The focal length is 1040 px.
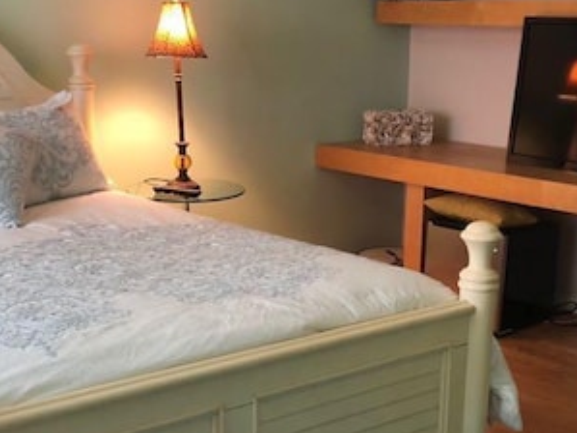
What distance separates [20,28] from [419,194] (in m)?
1.77

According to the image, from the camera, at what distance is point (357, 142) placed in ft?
16.5

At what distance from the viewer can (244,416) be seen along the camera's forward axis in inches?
81.7

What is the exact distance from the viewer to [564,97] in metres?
4.19

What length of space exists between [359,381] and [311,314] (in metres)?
0.20

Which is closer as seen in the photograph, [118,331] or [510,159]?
[118,331]

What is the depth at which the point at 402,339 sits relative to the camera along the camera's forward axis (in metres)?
2.35

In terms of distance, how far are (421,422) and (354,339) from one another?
362 mm

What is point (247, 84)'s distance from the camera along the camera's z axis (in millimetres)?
4606

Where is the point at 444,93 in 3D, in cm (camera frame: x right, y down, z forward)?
(76, -59, 509)

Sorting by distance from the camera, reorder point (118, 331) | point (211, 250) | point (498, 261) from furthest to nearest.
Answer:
point (498, 261), point (211, 250), point (118, 331)

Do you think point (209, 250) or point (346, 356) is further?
point (209, 250)

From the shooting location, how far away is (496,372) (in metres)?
2.61

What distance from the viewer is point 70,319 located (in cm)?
206

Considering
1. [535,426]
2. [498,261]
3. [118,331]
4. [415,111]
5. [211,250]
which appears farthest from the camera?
[415,111]

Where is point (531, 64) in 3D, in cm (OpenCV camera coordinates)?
(100, -62, 433)

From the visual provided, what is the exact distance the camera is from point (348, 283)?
7.87ft

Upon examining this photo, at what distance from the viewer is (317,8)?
480cm

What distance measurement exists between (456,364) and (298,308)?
491mm

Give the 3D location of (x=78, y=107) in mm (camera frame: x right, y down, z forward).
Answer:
(-774, -398, 3919)

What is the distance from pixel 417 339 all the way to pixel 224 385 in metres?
0.56

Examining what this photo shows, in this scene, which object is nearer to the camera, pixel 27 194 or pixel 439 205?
pixel 27 194

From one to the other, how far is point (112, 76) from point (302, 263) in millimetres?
1871
